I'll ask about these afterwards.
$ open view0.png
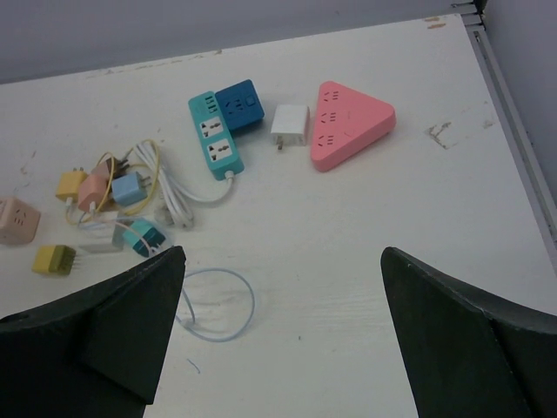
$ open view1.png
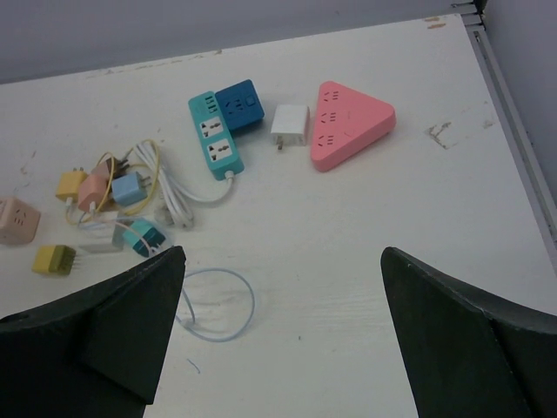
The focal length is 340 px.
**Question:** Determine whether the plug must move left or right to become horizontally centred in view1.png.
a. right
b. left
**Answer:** a

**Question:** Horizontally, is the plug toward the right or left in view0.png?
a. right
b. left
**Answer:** b

